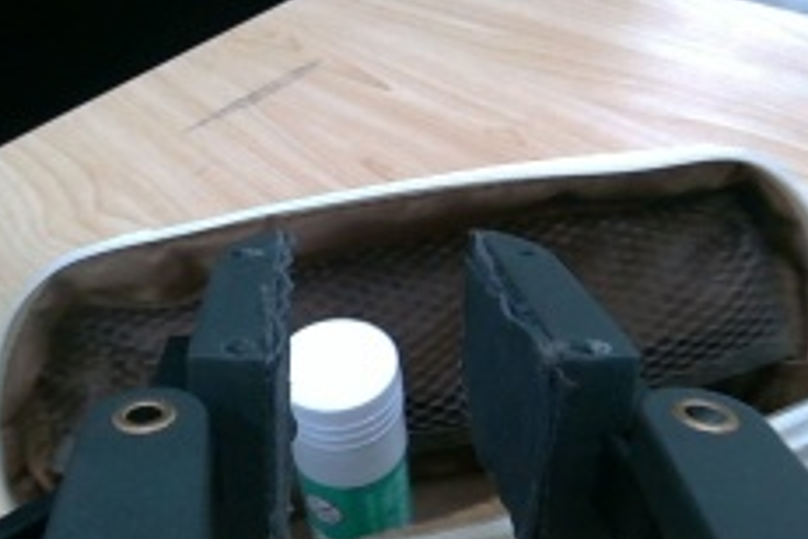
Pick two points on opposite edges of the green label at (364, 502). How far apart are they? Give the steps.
Physical size ≈ 2.2 cm
Edge pixels: (305, 509), (410, 498)
Apparent size = √((410 - 305)² + (509 - 498)²) = 106 px
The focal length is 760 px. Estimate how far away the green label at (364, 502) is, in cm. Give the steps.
Distance from the camera = focal length × physical size / apparent size = 760 × 2.2 / 106 = 15.8 cm
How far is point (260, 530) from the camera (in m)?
0.078
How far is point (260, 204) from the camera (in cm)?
34.6
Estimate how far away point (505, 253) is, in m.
0.099
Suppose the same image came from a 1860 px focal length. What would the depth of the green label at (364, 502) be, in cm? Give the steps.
Distance from the camera = focal length × physical size / apparent size = 1860 × 2.2 / 106 = 38.6 cm
